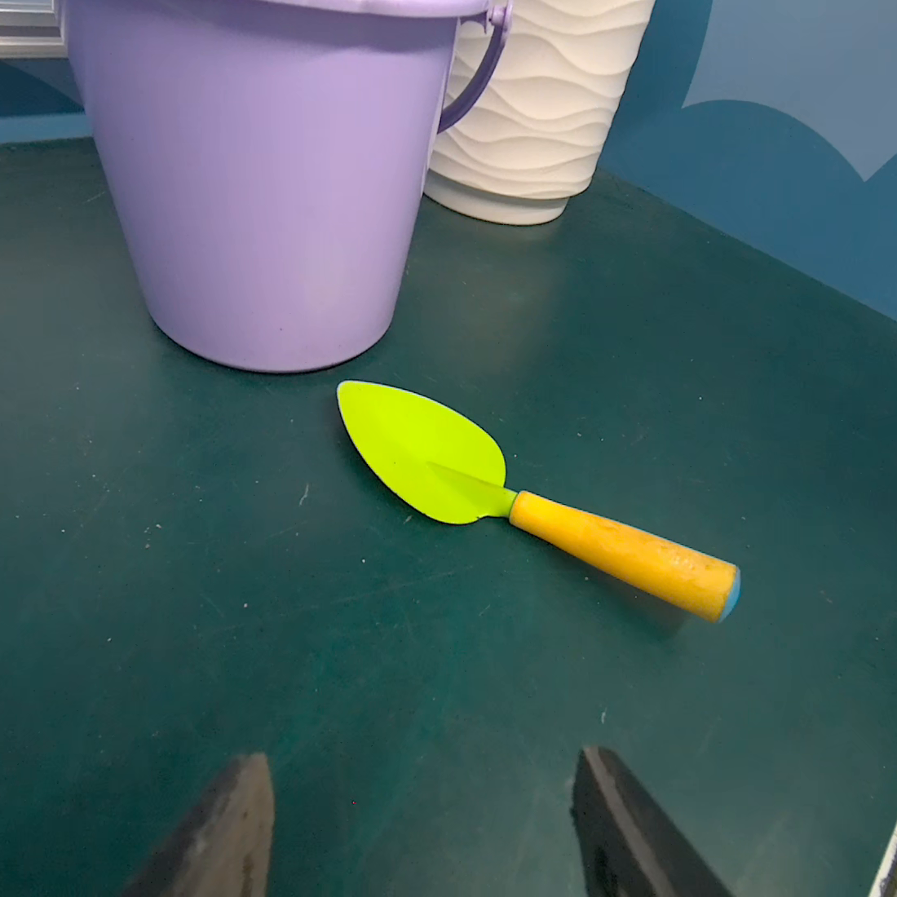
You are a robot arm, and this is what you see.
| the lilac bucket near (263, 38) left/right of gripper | left |
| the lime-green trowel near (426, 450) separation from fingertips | 7.3 in |
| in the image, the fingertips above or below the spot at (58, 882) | above |
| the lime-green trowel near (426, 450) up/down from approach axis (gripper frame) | down: 1.7 in |
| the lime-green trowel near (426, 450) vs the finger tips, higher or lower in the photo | higher |
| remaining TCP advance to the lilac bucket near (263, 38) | 6.8 in |
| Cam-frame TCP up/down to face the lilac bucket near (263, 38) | up |
